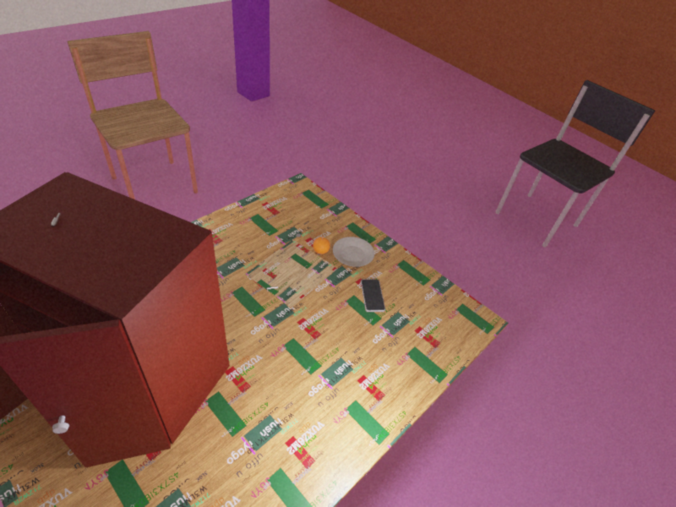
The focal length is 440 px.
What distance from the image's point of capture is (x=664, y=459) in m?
1.889

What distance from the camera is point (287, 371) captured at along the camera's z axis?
130.4 centimetres

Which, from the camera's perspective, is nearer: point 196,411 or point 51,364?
point 51,364

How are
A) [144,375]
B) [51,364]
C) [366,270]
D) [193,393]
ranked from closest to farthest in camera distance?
[51,364] < [144,375] < [193,393] < [366,270]

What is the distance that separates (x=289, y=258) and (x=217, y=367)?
21.01 inches

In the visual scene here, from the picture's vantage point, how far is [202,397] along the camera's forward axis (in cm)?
119.3

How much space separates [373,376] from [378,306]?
0.869 feet

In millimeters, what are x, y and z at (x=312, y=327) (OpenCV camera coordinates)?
(-84, 240, 1424)

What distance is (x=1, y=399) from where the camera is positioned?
3.587 ft

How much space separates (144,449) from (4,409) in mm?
383

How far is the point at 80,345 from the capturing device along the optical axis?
0.749m

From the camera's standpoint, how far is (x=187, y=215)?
2.662 meters

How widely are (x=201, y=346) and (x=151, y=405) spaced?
17.6 cm

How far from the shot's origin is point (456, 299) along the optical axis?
157.4cm

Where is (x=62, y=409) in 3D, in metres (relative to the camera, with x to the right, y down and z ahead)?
(-0.544, 0.308, 0.866)

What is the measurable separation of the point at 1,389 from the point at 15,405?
0.273 feet

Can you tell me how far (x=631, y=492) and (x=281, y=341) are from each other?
1581mm

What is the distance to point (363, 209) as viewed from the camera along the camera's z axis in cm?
288.5

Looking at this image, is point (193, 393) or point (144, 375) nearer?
point (144, 375)

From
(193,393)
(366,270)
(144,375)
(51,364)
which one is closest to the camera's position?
(51,364)

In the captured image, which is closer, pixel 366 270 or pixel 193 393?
pixel 193 393

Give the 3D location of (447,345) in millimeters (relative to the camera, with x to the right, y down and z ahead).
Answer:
(356, 299, 1430)

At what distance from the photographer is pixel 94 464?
1062 millimetres
